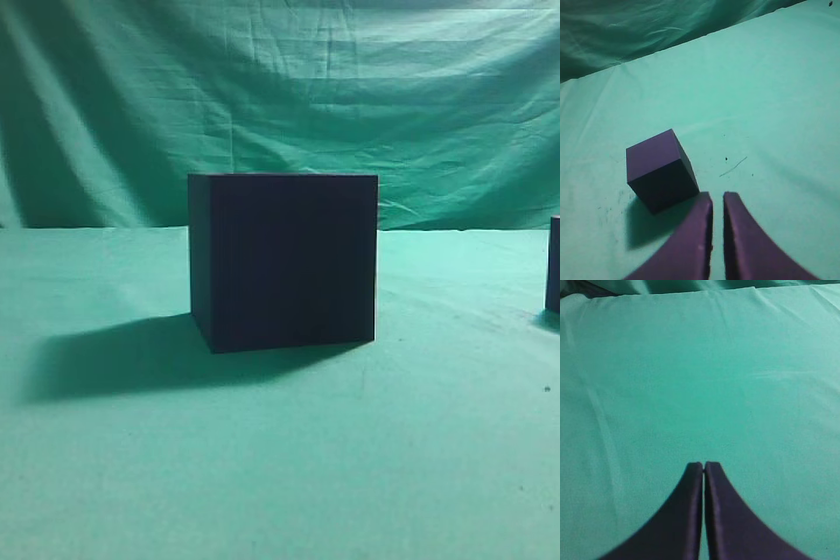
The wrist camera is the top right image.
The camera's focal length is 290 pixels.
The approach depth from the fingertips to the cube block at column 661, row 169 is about 12.9 centimeters.
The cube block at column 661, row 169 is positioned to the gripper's left.
